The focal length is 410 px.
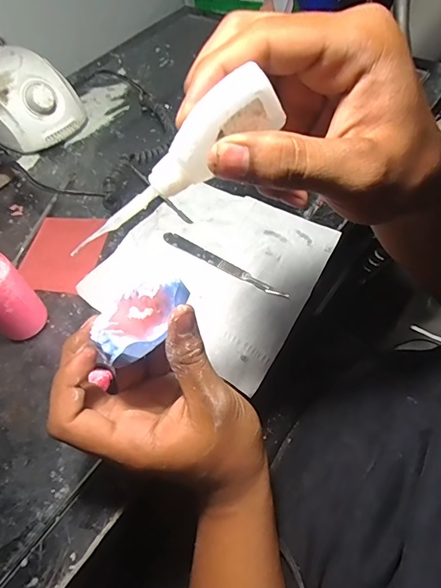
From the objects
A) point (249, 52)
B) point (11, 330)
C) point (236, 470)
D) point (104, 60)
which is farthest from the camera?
point (104, 60)

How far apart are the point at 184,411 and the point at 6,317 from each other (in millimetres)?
174

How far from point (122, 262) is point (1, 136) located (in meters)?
0.27

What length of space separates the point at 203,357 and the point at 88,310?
17.0cm

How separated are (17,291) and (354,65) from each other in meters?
0.28

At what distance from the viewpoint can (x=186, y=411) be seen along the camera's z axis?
243 millimetres

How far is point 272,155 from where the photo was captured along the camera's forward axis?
0.17 meters

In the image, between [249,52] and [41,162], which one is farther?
[41,162]

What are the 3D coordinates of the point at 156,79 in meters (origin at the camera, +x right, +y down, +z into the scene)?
(-0.093, -0.311, 0.594)

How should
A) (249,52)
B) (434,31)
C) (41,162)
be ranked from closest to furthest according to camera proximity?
(249,52)
(41,162)
(434,31)

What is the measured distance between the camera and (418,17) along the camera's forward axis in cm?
70.8

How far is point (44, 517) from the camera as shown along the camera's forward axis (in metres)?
0.27

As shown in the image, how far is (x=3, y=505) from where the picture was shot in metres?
0.28

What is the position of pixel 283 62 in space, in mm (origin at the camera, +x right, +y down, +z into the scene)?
(26, -95, 168)

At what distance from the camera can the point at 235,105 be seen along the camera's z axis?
163 millimetres

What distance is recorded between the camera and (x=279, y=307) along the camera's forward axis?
355 millimetres

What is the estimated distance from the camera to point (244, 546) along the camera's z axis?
0.26 metres

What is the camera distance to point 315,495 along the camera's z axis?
11.08 inches

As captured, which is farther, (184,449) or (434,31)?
(434,31)

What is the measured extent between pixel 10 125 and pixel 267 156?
1.408ft

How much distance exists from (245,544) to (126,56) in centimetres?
66.3

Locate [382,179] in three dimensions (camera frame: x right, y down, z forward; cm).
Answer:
(6.8, -4.8, 17.2)

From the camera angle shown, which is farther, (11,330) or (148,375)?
(11,330)
